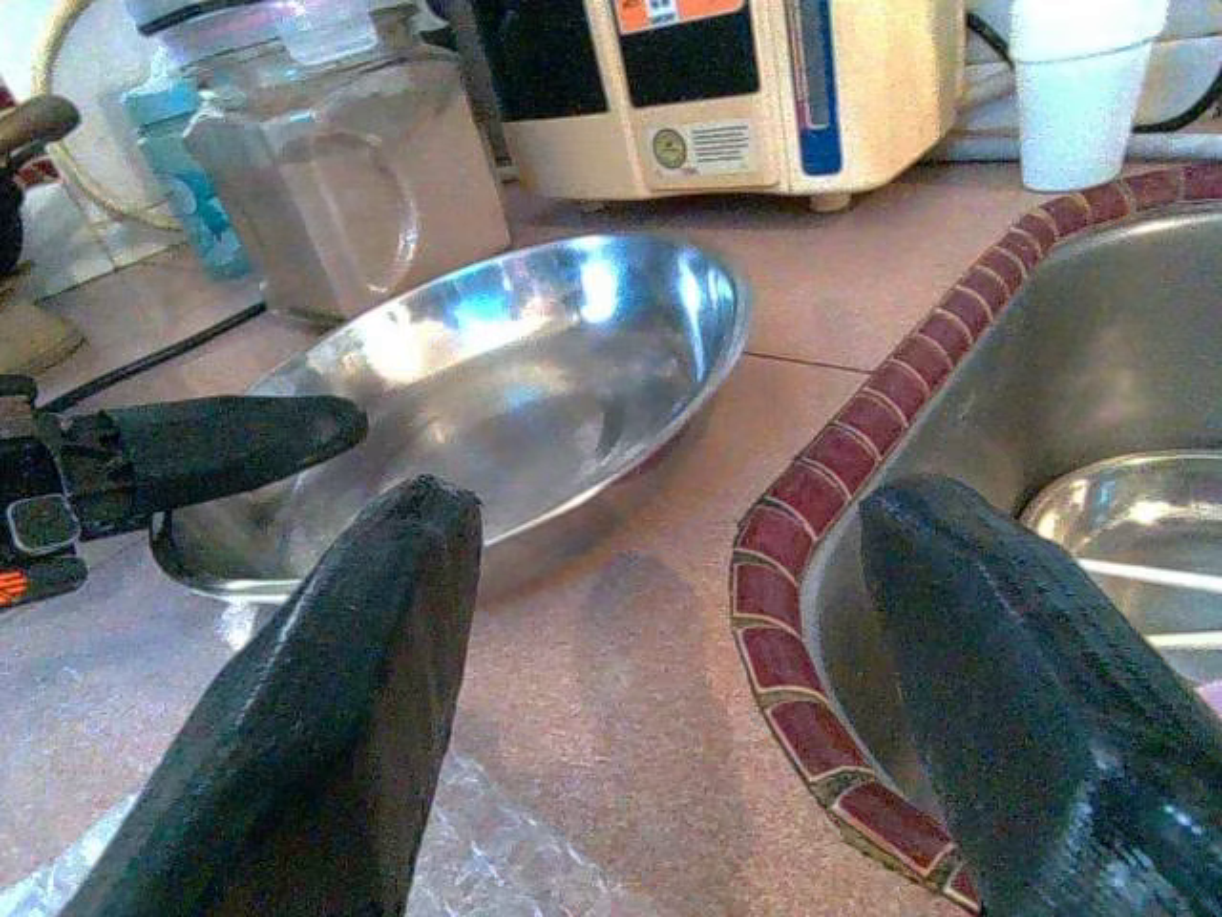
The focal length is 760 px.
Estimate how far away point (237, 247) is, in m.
0.549
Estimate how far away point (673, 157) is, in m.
0.370
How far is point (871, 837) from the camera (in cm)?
12.2
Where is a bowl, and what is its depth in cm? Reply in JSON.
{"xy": [516, 373], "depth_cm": 28.6}
